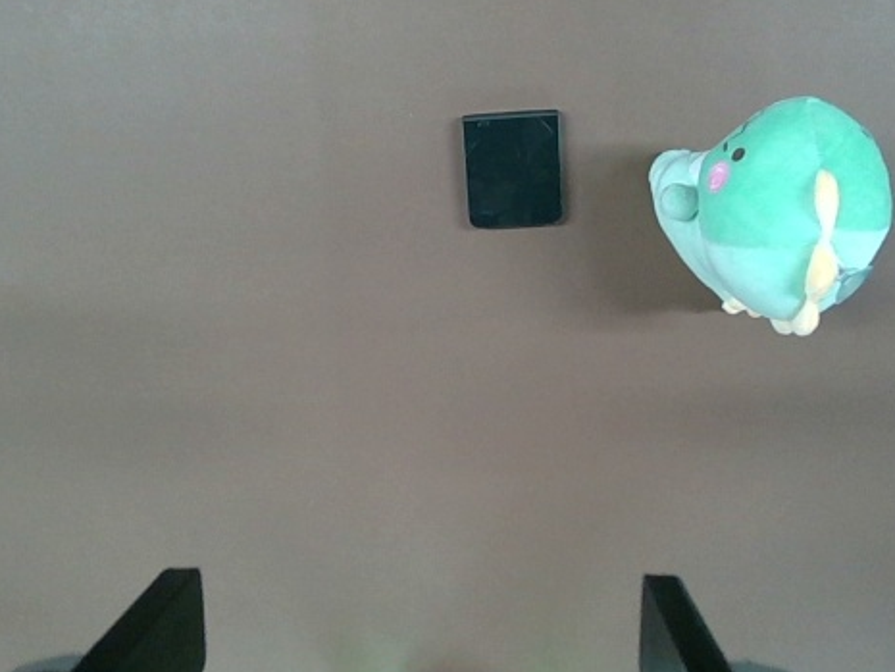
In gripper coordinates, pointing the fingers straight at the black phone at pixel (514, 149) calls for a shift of 0.04 m to the right and 0.14 m up.
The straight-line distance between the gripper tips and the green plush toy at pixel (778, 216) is 0.31 m.
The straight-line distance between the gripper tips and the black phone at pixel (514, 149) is 0.43 m.
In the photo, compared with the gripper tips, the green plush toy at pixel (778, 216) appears higher.
